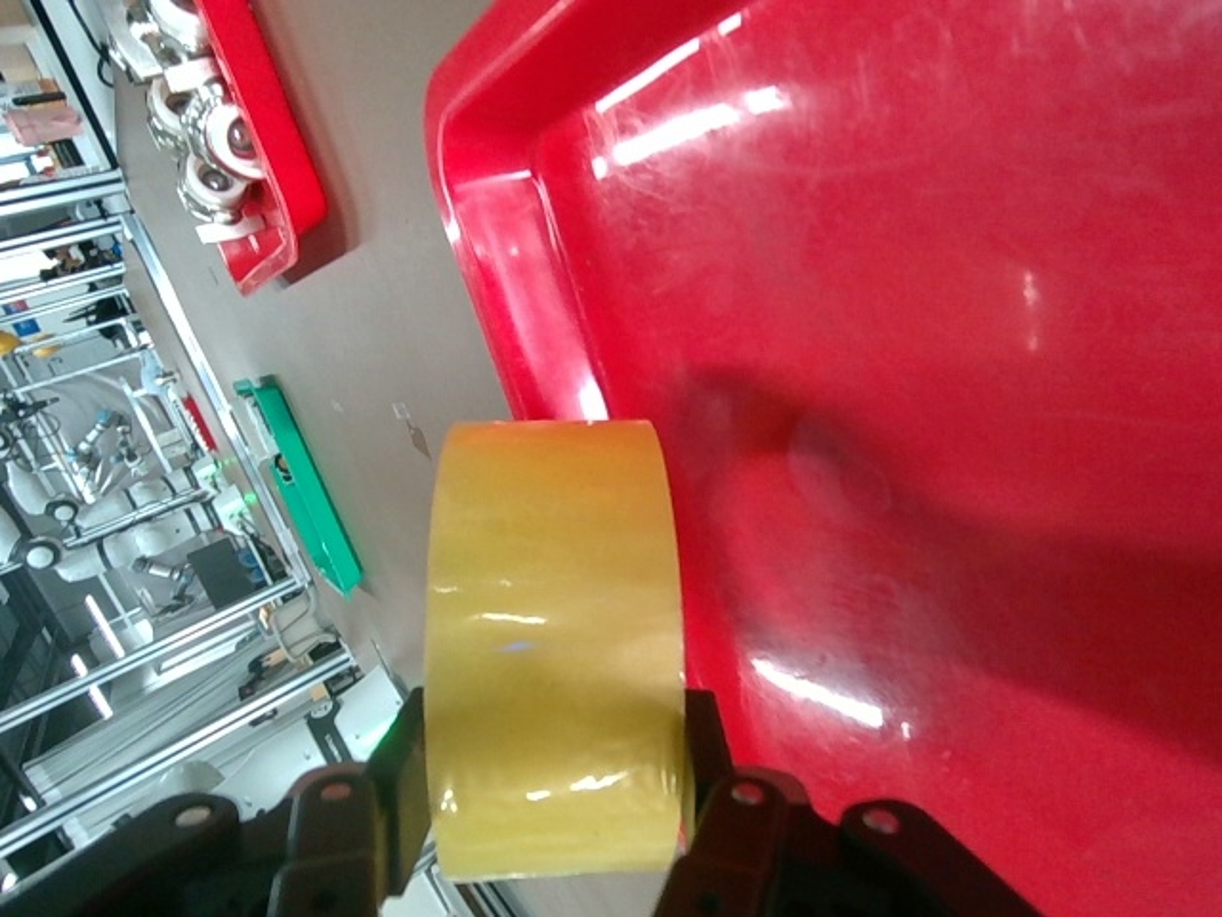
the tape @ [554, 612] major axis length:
4 in.
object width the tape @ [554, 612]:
2 in.
